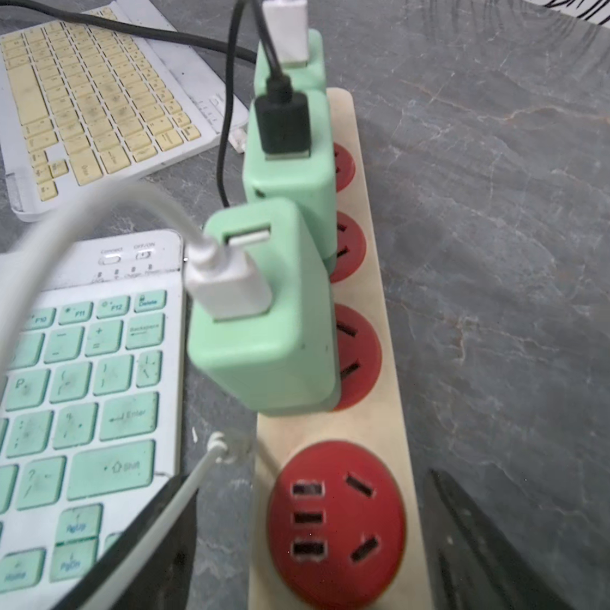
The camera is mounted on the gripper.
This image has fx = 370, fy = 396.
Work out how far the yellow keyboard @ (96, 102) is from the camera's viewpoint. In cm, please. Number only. 26.1
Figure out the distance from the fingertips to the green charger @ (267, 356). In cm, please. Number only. 4.4
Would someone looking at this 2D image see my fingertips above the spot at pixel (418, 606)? yes
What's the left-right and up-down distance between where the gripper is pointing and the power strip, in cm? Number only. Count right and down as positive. [1.7, -0.5]
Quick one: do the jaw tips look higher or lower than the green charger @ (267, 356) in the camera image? lower
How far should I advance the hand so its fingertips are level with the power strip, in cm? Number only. 1.6
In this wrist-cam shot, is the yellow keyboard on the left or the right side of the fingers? left
